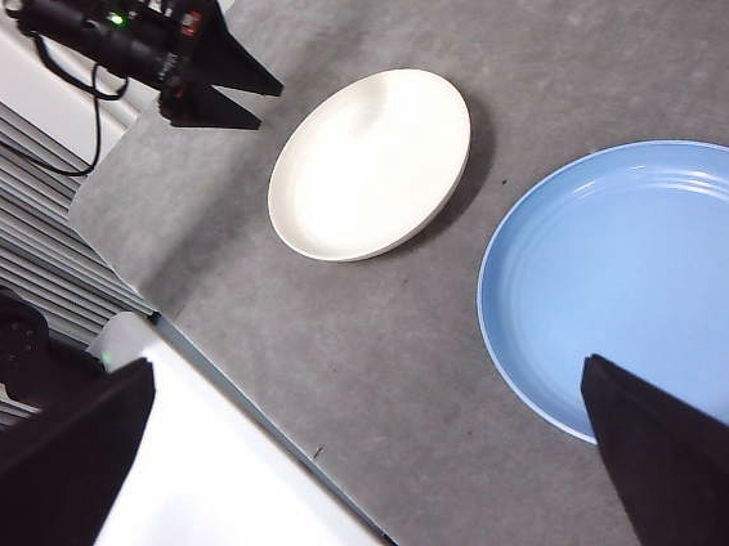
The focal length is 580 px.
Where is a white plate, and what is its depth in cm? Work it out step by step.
Location: (371, 165)
Edges: (289, 248), (452, 85)
Size in pixels = sqrt((452 - 289)**2 + (248 - 85)**2) = 231 px
True size ~ 19.6 cm
Depth = focal length * true size / size in pixels = 580 * 19.6 / 231 = 49.2 cm
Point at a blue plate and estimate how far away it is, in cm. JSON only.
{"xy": [642, 276], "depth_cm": 36.2}
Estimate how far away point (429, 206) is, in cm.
46.4
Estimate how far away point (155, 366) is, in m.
0.546
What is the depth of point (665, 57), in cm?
43.7
